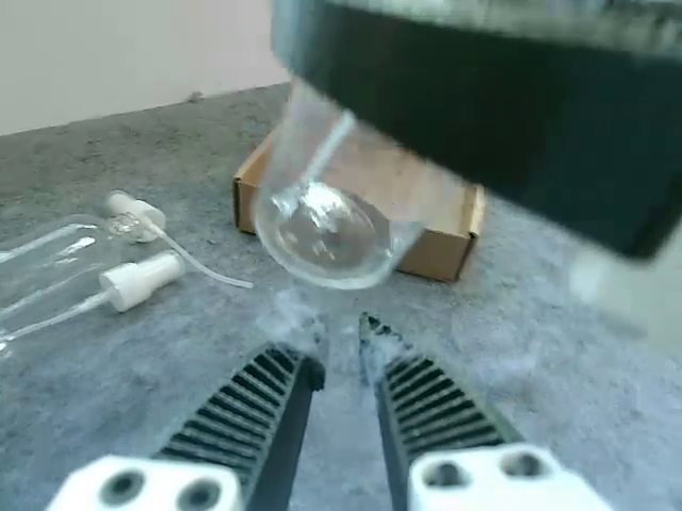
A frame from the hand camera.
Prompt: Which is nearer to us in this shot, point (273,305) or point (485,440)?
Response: point (485,440)

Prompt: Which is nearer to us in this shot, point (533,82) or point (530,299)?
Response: point (533,82)

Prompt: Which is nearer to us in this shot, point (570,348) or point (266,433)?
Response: point (266,433)

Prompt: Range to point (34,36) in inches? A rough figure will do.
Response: about 15 in

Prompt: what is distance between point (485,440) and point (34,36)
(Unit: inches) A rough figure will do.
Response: about 17 in

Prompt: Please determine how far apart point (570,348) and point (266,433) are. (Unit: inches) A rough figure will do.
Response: about 9 in

